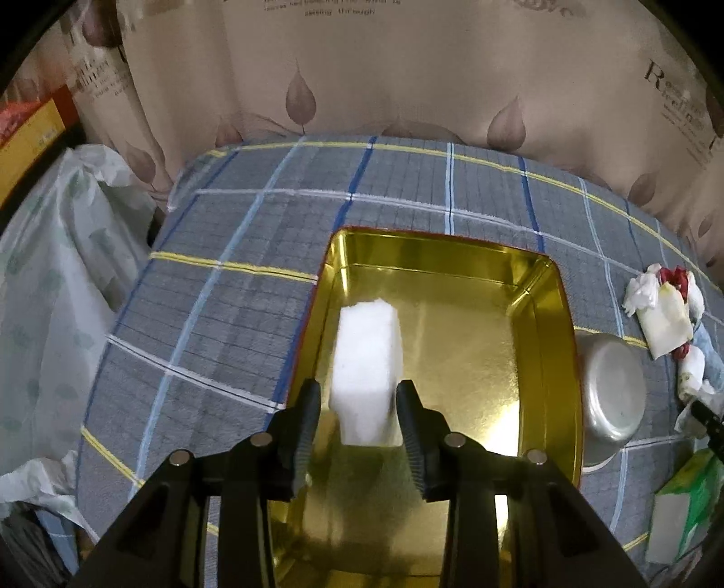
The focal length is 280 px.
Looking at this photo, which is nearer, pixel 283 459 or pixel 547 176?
pixel 283 459

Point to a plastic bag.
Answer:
[58,272]

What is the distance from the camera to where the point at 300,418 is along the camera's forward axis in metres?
0.088

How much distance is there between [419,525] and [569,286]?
0.814 ft

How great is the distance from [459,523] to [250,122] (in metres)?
0.499

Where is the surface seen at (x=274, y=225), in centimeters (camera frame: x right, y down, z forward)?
(-8.3, -8.7, 26.2)

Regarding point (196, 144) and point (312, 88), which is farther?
point (196, 144)

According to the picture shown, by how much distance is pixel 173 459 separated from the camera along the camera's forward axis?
6.1 centimetres

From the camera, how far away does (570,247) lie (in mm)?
237

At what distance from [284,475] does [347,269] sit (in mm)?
176

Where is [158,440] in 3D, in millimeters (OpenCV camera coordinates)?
(-162, 105, 165)

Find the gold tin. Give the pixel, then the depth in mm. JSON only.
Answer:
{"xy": [470, 344], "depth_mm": 194}

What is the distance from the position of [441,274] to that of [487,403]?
109mm

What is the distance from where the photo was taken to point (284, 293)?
225mm

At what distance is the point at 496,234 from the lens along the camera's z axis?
0.244 m

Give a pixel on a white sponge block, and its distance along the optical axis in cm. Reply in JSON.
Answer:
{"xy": [369, 348], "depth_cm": 13.0}

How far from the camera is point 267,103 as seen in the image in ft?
1.020

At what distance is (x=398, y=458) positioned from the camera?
0.529 ft

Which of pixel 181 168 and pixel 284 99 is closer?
pixel 284 99

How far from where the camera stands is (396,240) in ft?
0.640
